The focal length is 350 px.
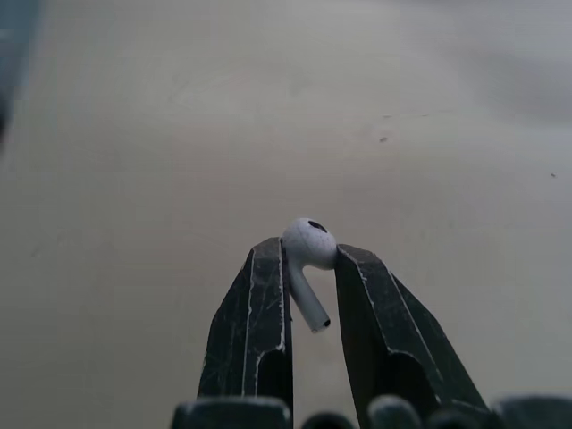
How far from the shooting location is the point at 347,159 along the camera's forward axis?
0.15m

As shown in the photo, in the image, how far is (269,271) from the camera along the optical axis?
0.251 feet

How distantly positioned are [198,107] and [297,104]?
44 mm

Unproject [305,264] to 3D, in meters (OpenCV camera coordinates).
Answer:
(0.005, 0.013, 0.094)

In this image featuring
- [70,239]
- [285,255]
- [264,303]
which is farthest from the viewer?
[70,239]

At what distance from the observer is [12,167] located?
0.422ft

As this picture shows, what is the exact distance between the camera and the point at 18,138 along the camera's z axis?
0.13 meters

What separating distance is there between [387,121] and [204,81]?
0.09 meters

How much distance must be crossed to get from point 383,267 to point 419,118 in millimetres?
112

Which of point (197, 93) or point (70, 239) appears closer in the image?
point (70, 239)

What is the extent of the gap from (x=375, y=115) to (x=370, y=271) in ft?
0.35

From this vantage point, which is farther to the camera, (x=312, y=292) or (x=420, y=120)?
(x=420, y=120)

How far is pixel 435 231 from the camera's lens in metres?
0.14

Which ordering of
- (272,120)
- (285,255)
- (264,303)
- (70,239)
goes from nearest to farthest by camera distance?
1. (264,303)
2. (285,255)
3. (70,239)
4. (272,120)

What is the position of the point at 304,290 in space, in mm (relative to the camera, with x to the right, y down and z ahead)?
(4, 20, 93)

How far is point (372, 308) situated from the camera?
66 mm

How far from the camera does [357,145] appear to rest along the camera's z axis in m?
0.15

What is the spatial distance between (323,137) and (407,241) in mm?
57

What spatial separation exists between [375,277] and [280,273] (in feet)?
0.07

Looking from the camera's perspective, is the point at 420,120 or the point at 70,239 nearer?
the point at 70,239

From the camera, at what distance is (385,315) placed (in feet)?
0.21

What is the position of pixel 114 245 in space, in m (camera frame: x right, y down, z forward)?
(-0.060, 0.010, 0.121)

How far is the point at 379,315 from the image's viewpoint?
65mm
